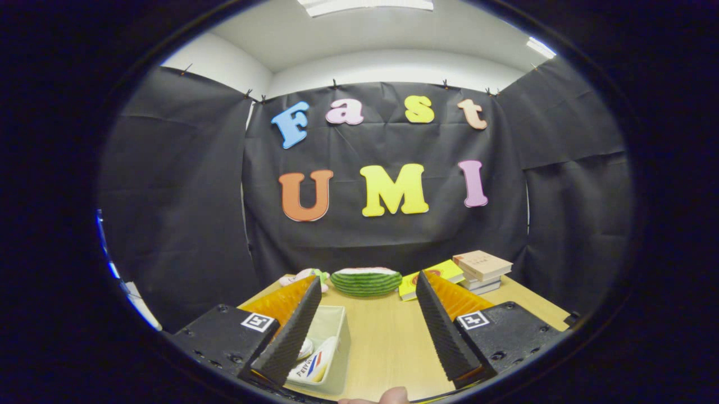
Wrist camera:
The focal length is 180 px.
Need depth of the point at (419, 106) from the camera. I need it in cm. Answer in a sentence.
It's about 94.6 cm away.
Of the watermelon-slice toy near (366, 280) and the wooden table near (387, 342), which lies nearer to the camera? Tell me briefly.
Closer: the wooden table
What is the true 3D distance from the wooden table near (387, 342) to the yellow book near (450, 271) in cm? Tell me briefly.
About 41.8 cm apart.
Give the depth of the point at (300, 230) relative to the camera. I need it in cm. Tell me briefly.
About 100.6 cm.
What's the depth to the yellow book near (450, 271) in cm? Answer in a sentence.
The camera is 64.6 cm from the yellow book near (450, 271).
Of the point at (301, 85) and the point at (327, 327), which one is farther from the camera? Tell me briefly.
The point at (301, 85), I'd say.
